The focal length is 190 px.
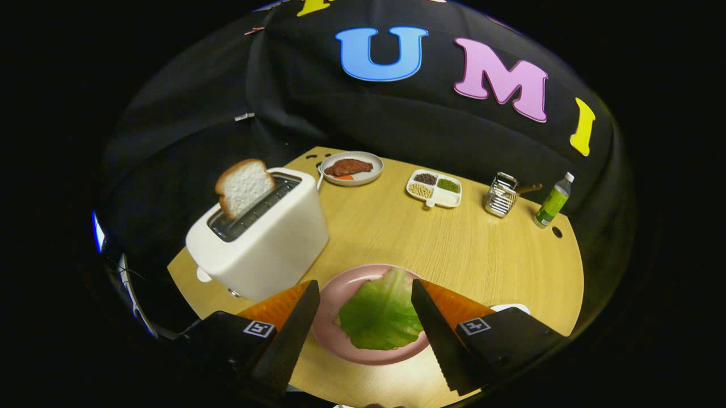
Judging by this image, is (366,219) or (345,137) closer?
(366,219)

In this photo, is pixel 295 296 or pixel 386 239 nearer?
pixel 295 296

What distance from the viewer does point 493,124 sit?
0.45m

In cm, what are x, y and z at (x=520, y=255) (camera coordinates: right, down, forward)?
(37.4, 12.5, 32.8)

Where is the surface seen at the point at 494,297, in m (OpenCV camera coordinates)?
(0.249, 0.193, 0.264)

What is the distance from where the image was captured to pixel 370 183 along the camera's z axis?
54.9 centimetres

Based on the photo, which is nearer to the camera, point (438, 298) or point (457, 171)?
point (438, 298)

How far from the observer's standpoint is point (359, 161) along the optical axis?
606mm

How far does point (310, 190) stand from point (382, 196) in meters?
0.28

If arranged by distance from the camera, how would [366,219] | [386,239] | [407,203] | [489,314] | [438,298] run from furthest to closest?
[407,203], [366,219], [386,239], [438,298], [489,314]

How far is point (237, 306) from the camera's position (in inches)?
9.87

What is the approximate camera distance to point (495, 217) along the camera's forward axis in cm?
43.4

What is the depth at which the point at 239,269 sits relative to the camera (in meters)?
0.16

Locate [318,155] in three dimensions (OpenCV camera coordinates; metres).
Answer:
(-0.205, -0.264, 0.714)

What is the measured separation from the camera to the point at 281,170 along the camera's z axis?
0.28 metres

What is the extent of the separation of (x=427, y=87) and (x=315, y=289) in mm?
669

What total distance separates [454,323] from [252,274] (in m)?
0.22

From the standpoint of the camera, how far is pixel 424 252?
361mm

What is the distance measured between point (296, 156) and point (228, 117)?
17.41 inches

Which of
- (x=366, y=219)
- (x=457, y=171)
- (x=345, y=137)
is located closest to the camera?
(x=366, y=219)

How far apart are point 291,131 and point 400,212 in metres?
0.69

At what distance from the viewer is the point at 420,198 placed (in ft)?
1.55

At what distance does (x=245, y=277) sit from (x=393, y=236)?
301 mm
